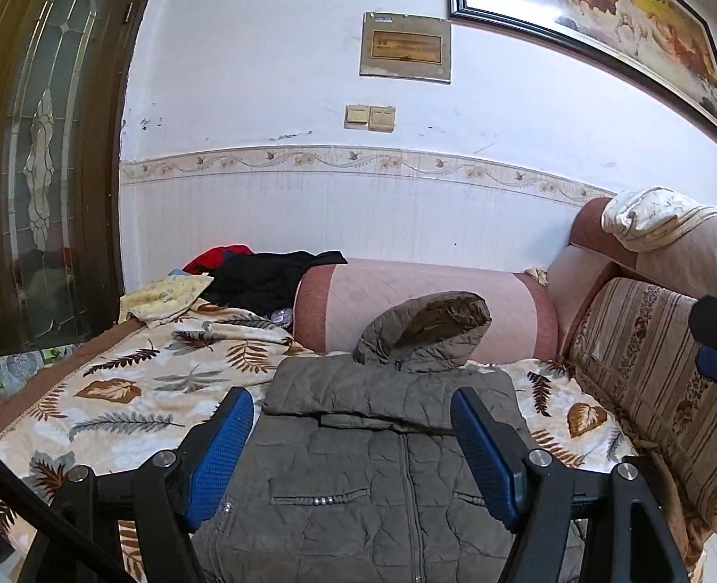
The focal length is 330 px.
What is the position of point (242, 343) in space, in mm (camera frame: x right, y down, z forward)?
(-310, 137, 831)

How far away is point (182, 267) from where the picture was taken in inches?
47.95

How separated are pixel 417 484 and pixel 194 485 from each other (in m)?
0.444

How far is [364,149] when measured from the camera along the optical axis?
106.3cm

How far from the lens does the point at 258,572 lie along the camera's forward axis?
0.821 ft

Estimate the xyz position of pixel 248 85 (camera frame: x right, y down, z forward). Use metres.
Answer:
(-0.409, -0.785, 1.013)

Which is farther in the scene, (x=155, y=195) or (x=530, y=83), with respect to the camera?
(x=155, y=195)

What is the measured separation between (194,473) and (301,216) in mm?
1130

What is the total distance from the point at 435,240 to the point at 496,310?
0.353 meters

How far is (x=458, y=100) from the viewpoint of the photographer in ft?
3.241

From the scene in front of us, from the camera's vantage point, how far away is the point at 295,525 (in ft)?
1.088

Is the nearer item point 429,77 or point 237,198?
point 429,77

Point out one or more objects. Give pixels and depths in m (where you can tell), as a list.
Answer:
- leaf-patterned blanket (142, 402): 0.538 m
- framed painting (595, 18)
- brass plaque (406, 48): 0.940 m
- cream patterned cloth (659, 218)

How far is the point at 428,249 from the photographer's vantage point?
114.1 centimetres

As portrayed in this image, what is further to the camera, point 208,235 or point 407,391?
point 208,235

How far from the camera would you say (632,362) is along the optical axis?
23.21 inches

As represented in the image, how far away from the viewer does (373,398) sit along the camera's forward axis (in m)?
0.561

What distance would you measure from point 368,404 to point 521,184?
967mm
